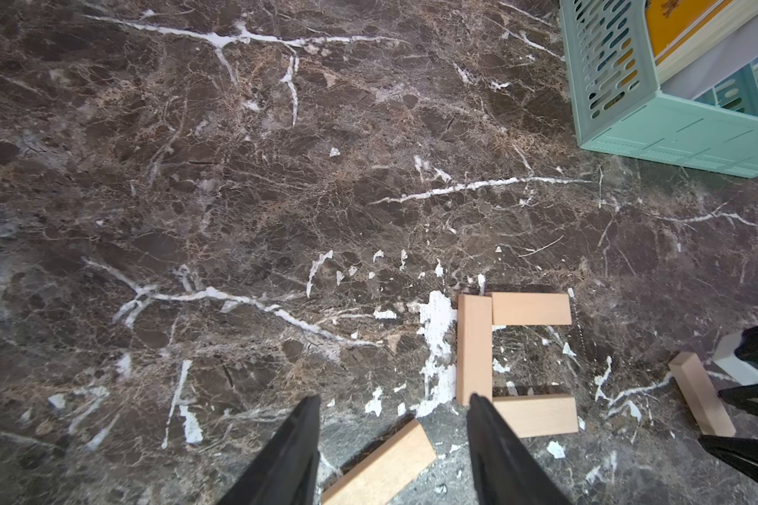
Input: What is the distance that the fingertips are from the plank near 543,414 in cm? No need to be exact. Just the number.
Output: 23
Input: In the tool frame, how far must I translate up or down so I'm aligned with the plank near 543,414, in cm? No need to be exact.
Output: 15 down
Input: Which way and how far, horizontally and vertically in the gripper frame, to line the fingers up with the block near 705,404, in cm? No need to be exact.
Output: 34 right, 19 down
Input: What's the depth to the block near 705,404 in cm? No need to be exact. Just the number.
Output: 31
